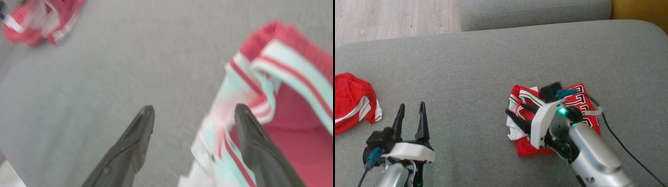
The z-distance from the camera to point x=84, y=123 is 270 millimeters.
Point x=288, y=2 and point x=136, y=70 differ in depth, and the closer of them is point x=288, y=2.
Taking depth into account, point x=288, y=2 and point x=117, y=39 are 236 millimeters apart.
